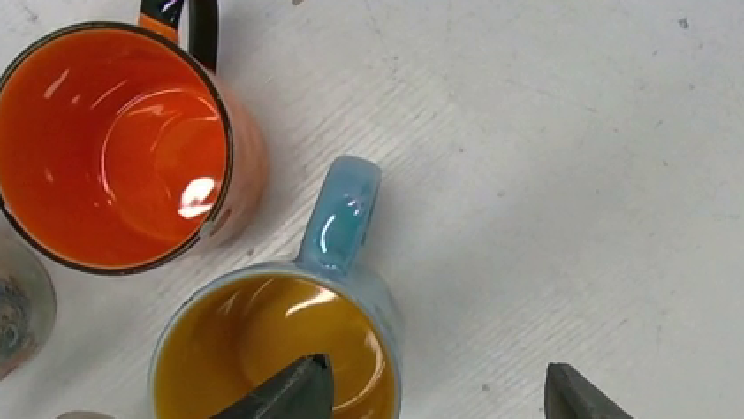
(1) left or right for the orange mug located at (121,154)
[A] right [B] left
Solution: [B]
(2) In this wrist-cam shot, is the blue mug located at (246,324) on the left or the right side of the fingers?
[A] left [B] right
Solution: [A]
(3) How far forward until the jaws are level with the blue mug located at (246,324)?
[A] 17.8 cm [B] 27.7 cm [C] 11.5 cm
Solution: [C]
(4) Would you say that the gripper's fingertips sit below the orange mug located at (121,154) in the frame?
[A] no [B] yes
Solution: [B]
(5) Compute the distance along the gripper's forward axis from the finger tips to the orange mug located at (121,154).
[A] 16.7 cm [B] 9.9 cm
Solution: [A]
